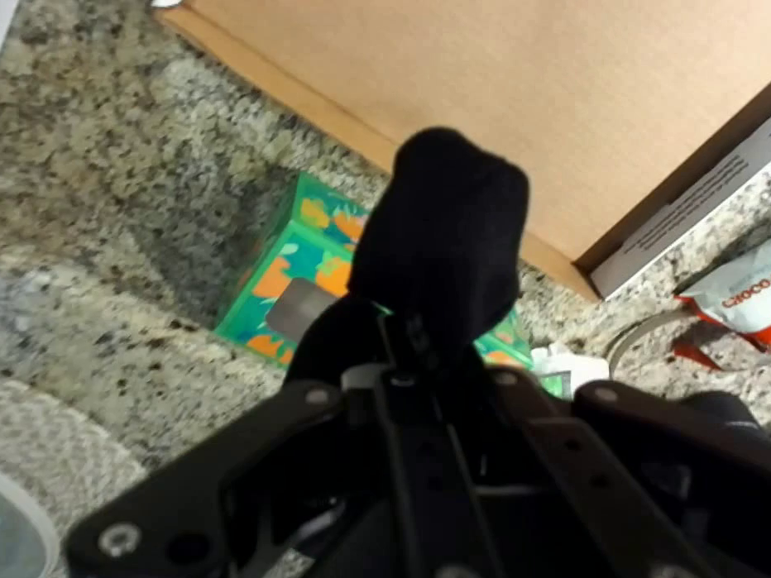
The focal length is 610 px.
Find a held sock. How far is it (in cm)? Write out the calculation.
Location: (443, 241)
Edges: (418, 314), (488, 152)
Span in the image = sqrt((488 - 418)^2 + (314 - 152)^2) = 176 px
Actual span ≈ 4.1 cm
Distance from the camera = focal length * actual span / span in the image = 610 * 4.1 / 176 = 14.2 cm
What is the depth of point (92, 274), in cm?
44.4
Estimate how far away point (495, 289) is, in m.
0.135
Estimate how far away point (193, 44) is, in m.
0.434
